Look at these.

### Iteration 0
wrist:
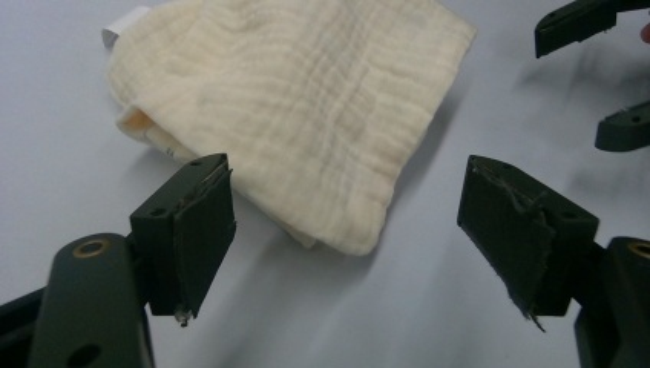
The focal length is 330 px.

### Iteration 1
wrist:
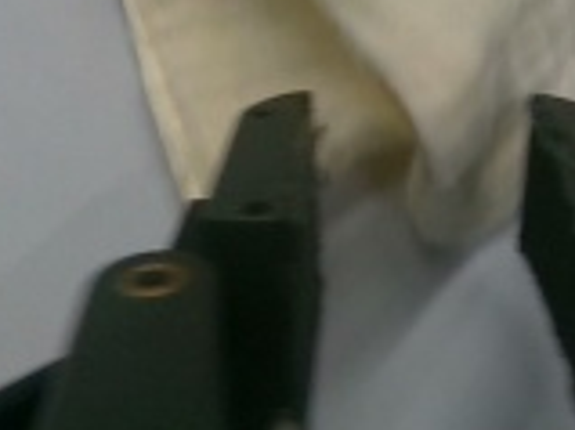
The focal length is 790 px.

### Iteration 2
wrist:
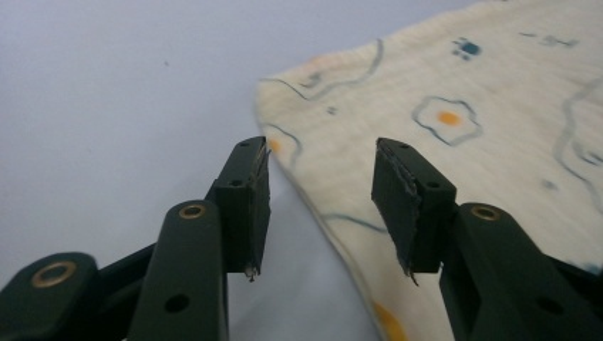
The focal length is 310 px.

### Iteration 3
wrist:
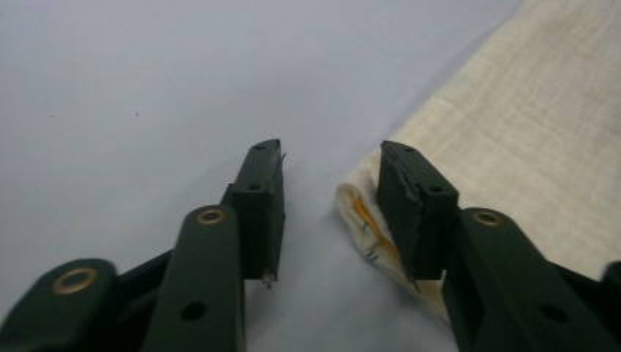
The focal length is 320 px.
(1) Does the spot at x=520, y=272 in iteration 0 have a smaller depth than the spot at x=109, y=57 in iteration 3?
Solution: yep
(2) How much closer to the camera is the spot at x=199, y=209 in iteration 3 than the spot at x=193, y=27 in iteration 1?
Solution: 4.0 cm
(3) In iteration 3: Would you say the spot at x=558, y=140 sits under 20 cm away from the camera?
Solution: yep
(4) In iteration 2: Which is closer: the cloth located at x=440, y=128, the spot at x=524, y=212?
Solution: the spot at x=524, y=212
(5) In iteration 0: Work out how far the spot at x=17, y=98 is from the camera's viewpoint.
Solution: 16.4 cm
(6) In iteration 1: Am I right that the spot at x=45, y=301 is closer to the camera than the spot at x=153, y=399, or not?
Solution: nope
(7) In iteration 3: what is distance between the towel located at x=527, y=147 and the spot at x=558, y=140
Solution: 1.6 cm
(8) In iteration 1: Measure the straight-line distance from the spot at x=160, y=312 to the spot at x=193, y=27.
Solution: 5.6 cm
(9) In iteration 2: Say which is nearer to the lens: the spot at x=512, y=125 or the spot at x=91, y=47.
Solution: the spot at x=512, y=125
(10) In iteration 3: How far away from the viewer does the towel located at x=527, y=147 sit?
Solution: 11.9 cm
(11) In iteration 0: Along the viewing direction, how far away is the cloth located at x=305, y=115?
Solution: 12.2 cm
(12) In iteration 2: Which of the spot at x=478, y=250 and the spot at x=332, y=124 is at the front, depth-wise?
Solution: the spot at x=478, y=250
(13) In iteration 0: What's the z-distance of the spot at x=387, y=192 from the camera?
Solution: 13.1 cm
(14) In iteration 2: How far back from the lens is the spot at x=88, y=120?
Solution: 14.9 cm
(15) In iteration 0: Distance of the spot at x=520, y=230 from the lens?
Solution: 7.8 cm
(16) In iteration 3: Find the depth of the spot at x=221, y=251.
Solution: 6.2 cm
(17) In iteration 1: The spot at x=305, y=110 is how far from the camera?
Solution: 9.7 cm
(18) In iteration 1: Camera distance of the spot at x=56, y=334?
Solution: 10.6 cm
